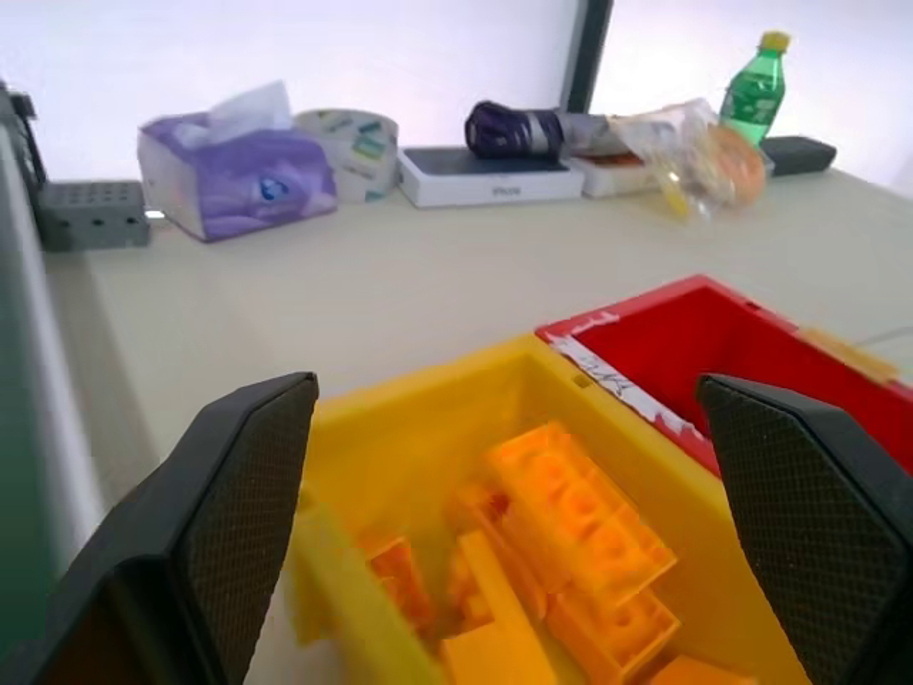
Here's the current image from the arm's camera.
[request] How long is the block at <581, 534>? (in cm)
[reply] About 6.7 centimetres.
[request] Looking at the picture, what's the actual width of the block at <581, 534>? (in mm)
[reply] About 40 millimetres.
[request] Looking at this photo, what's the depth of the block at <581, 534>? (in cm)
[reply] About 19.2 centimetres.
